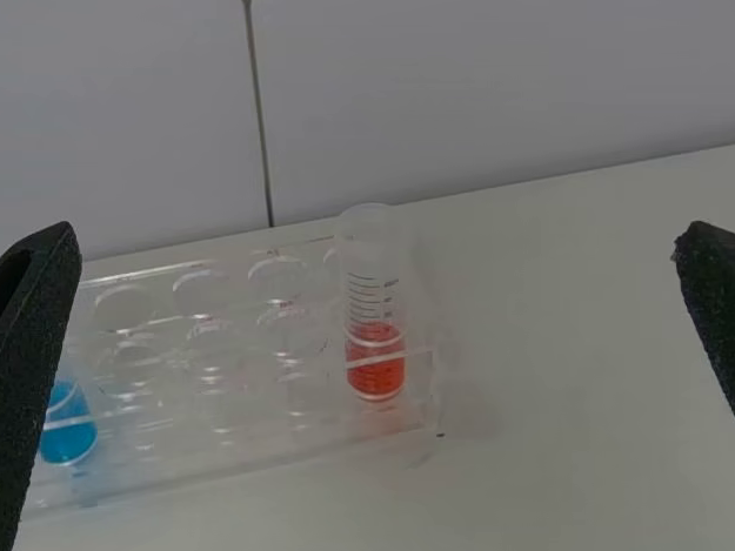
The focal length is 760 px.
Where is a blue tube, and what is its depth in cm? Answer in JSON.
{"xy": [66, 427], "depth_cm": 35.6}
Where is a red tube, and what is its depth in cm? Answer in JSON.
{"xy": [374, 320], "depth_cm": 32.2}
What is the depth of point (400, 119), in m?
0.482
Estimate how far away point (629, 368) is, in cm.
42.0
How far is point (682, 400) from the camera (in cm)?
40.4
